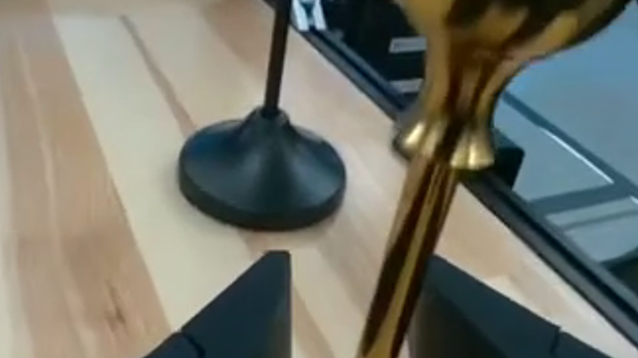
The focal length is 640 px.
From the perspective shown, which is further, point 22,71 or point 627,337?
point 22,71

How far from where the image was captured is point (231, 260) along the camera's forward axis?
0.23 meters

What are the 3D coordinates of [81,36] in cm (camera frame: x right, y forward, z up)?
(-13.7, 36.2, 8.2)

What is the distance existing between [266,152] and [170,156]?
4.9 cm

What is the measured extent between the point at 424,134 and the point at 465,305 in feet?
0.09

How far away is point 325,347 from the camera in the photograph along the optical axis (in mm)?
201

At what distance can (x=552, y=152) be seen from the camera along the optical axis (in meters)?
2.15

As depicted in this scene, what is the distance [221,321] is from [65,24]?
343mm

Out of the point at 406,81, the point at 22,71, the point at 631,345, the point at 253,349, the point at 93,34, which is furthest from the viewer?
the point at 406,81

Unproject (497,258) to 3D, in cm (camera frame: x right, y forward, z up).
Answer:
(6.9, 24.9, -3.1)

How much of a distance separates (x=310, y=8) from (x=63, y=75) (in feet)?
0.57

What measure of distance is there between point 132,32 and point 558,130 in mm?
2099

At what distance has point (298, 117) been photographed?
1.049ft

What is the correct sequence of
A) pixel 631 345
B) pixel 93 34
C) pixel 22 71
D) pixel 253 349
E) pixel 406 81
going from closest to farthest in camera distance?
pixel 253 349, pixel 631 345, pixel 22 71, pixel 93 34, pixel 406 81

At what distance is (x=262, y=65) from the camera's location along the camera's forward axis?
36.5cm

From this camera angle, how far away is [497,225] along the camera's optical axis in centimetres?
26.8

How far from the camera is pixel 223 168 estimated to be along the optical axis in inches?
9.87

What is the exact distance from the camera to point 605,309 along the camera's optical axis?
0.766ft

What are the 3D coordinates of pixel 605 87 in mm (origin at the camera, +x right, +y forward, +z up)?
(1154, 2608, 370)

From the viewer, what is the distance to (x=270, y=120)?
256mm

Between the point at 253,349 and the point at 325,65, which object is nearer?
the point at 253,349

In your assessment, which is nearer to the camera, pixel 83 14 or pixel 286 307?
pixel 286 307

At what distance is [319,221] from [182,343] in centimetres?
18.2
